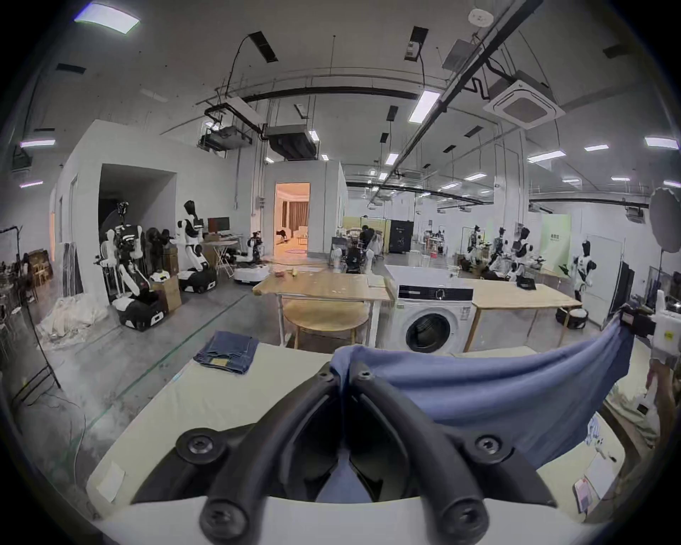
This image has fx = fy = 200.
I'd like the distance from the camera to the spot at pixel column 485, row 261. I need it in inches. 196.2in
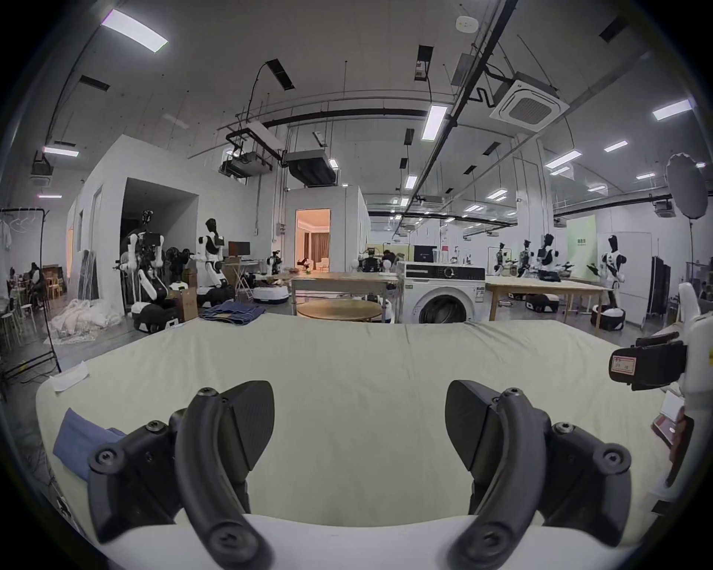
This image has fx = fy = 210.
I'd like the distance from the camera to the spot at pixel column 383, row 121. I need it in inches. 208.9in
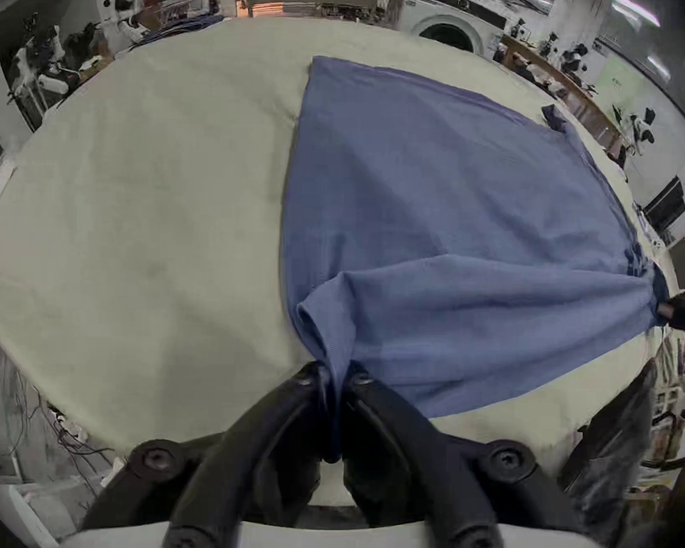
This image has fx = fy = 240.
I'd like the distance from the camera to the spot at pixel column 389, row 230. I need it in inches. 6.2in
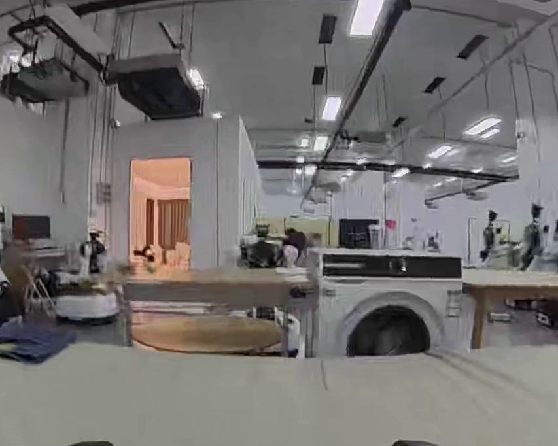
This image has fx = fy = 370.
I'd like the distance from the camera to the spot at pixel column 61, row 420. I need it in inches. 18.8in
